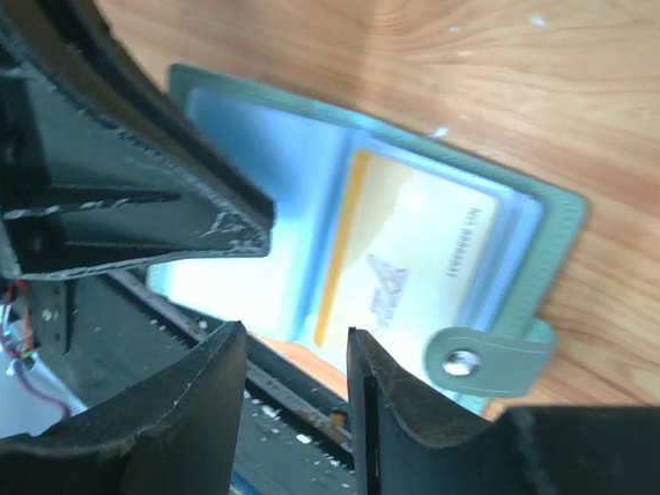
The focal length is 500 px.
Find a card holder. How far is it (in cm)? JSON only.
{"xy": [361, 179], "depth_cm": 17.7}
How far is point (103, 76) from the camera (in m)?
0.149
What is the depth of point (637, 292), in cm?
14.4
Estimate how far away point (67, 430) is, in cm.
6.7
